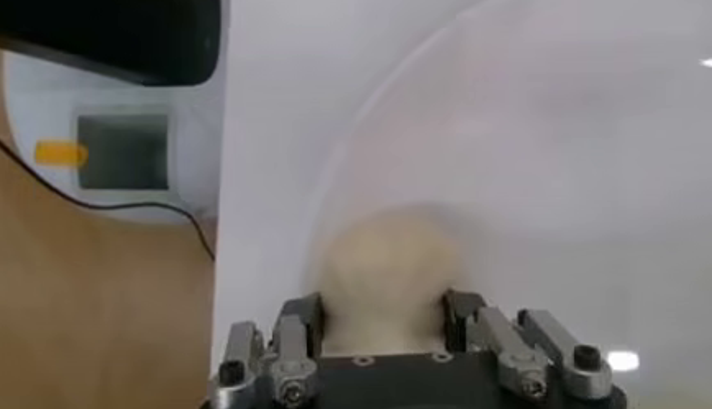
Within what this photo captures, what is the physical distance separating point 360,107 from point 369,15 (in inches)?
1.94

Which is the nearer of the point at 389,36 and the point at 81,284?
the point at 389,36

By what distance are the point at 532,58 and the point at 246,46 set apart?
147 millimetres

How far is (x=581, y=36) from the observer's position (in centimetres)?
24.3

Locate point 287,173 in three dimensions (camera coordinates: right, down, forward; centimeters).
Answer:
(-3.5, -1.6, 27.9)

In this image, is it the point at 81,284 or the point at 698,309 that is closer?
the point at 698,309

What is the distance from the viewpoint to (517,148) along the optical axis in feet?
0.84

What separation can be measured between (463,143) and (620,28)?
87 mm

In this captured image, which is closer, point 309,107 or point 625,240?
point 625,240

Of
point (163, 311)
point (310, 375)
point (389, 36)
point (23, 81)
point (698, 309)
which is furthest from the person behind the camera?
point (163, 311)

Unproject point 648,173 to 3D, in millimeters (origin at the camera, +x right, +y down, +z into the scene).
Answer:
(134, -14, 247)

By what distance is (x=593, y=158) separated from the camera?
25.0cm

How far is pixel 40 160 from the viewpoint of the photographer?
873 mm

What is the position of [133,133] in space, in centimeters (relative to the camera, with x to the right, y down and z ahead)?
(-35.2, -11.2, 85.0)

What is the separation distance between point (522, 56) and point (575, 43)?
0.079 ft

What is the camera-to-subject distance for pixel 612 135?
248 mm

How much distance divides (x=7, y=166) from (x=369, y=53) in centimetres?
118.2

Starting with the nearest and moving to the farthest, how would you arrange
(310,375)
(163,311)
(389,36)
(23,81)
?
1. (310,375)
2. (389,36)
3. (23,81)
4. (163,311)

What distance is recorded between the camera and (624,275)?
247 millimetres

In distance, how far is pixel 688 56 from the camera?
0.24 metres

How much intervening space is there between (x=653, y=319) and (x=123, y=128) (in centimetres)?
80.7

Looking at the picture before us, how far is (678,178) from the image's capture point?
245mm

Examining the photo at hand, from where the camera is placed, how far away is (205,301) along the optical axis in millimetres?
1072
